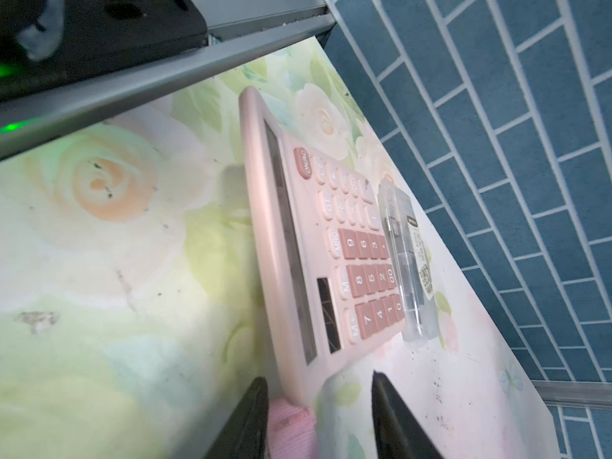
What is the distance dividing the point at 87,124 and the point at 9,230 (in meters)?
0.047

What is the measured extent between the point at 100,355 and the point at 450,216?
1.361ft

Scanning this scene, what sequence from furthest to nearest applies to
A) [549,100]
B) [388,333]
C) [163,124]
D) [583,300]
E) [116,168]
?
1. [583,300]
2. [549,100]
3. [388,333]
4. [163,124]
5. [116,168]

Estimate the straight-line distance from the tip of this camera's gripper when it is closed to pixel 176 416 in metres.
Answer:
0.051

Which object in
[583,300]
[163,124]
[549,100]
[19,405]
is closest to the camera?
[19,405]

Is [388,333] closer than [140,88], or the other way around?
[140,88]

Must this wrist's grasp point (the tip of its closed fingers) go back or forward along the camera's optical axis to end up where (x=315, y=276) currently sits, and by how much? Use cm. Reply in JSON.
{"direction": "forward", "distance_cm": 3.0}

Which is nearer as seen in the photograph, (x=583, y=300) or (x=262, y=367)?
(x=262, y=367)

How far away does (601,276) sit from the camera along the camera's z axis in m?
0.337

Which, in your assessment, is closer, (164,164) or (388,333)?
(164,164)

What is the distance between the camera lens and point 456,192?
358 mm

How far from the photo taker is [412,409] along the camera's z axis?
0.184 metres

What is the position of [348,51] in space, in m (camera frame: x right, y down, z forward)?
(0.052, -0.201, 0.319)

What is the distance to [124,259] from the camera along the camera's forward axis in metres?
0.100

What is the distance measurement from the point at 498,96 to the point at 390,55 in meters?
0.125

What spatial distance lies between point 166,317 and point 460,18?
0.346 metres

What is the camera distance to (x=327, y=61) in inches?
10.59

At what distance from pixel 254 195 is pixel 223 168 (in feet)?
0.185

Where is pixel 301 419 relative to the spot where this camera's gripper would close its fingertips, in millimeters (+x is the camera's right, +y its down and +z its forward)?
(-5, 34, 32)

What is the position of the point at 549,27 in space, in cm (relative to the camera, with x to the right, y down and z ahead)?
(22.3, -17.4, 23.5)

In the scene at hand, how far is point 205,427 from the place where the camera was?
0.321 feet

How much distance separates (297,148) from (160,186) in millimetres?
70

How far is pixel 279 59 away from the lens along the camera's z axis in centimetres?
21.2

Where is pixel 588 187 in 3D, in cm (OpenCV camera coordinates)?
(32.7, -4.6, 28.8)

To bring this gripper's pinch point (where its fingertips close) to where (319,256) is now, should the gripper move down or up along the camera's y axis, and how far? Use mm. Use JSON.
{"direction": "up", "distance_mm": 41}

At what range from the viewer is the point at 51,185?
9.4 centimetres

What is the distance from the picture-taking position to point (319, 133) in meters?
0.218
